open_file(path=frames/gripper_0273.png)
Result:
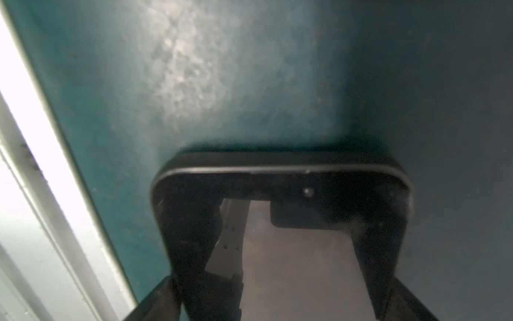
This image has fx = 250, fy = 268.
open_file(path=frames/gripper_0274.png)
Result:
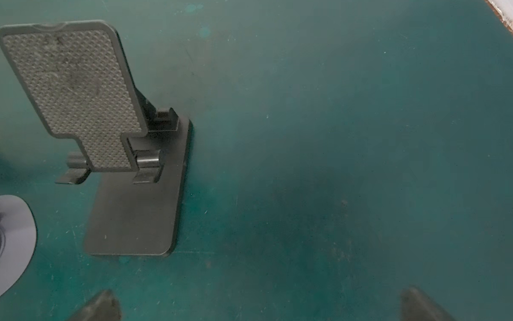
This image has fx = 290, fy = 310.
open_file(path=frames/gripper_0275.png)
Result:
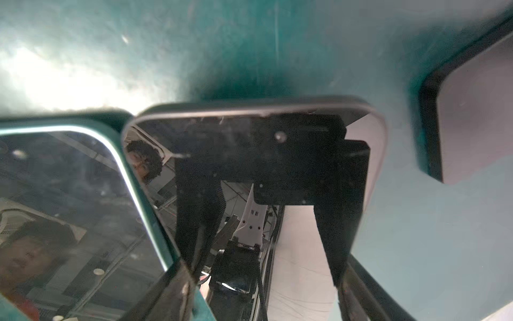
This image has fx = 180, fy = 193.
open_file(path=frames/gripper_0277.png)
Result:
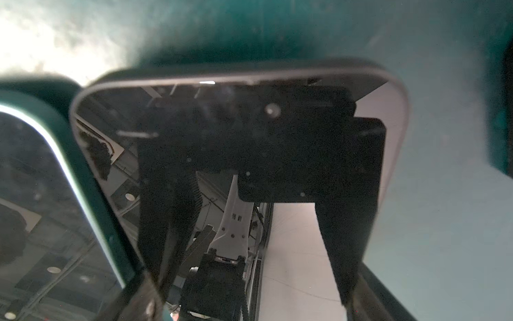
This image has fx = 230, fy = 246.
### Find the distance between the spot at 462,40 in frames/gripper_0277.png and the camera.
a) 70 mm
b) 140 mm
a

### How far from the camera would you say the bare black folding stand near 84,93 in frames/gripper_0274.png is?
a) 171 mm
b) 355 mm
a

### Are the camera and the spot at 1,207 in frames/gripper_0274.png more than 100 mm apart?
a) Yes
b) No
a

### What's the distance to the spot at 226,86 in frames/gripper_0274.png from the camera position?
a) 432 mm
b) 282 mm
b

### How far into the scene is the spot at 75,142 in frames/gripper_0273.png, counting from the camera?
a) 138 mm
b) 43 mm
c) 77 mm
c

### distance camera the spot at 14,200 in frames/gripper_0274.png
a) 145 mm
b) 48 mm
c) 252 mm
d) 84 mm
c

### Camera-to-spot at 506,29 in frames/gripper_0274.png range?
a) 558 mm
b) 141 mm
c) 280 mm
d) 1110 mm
c

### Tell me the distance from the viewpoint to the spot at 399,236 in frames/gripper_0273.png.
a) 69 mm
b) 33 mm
a

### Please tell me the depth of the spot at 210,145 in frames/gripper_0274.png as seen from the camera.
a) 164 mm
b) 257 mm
b

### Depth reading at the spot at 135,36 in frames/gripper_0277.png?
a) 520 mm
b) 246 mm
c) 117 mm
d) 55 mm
d

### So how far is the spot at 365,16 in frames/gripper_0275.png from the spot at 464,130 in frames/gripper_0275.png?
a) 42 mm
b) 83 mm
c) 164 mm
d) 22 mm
b

